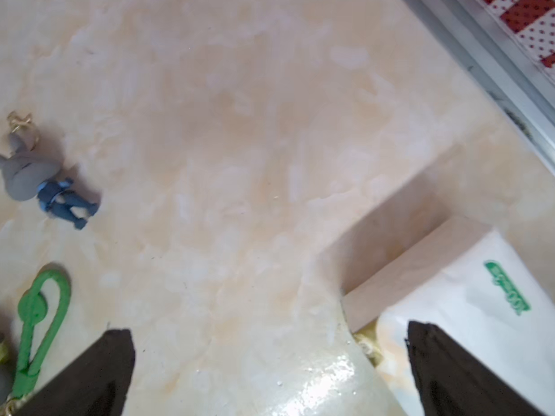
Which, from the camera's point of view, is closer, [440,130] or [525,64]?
[440,130]

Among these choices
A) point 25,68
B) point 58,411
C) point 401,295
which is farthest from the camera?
point 25,68

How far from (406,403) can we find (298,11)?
228 mm

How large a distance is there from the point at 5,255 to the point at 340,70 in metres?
0.287

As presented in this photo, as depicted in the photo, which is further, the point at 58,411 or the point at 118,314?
the point at 118,314

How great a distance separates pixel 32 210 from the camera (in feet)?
0.750

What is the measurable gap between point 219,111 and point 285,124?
0.158 ft

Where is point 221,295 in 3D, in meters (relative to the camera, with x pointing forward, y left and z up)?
(0.220, 0.040, -0.057)

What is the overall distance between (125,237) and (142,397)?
0.364 ft

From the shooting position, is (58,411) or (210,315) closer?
(58,411)

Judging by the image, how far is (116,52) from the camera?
215 millimetres

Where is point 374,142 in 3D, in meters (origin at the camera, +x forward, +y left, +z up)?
(0.204, -0.065, 0.042)

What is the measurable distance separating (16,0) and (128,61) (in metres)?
0.107

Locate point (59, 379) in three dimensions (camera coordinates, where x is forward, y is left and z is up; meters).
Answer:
(0.073, 0.051, -0.037)

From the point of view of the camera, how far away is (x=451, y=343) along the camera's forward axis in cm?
8.6

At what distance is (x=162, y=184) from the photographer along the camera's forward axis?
0.716 ft

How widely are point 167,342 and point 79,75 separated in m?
0.199

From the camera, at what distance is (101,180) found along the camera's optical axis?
0.222 meters

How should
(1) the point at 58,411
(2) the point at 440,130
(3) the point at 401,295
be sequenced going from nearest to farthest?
(1) the point at 58,411
(3) the point at 401,295
(2) the point at 440,130

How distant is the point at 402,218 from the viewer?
8.11 inches

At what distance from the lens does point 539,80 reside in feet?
0.741

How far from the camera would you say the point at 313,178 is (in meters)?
0.209

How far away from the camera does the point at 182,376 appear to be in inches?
8.95
